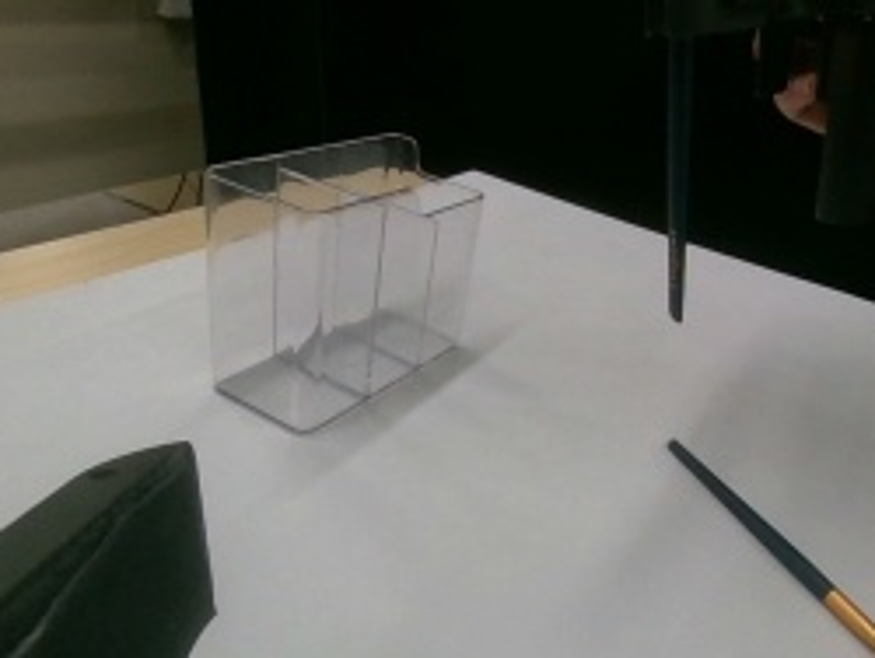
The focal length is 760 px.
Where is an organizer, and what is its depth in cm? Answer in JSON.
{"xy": [337, 271], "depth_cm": 30.3}
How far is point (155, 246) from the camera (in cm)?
51.0
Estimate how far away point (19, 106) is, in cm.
142.5
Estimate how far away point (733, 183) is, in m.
0.94
